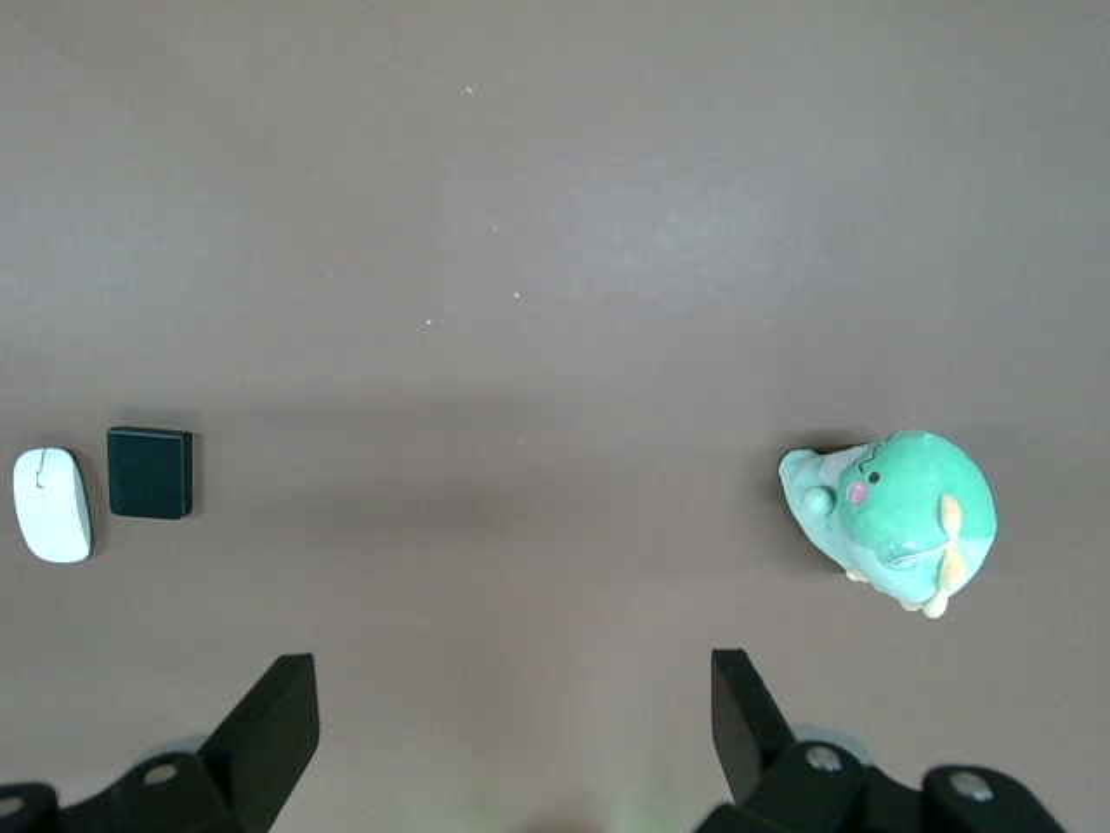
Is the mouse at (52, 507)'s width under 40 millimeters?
Nope.
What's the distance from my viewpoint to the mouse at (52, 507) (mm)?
About 622 millimeters.
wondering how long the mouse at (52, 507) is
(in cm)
About 11.3 centimeters, I think.
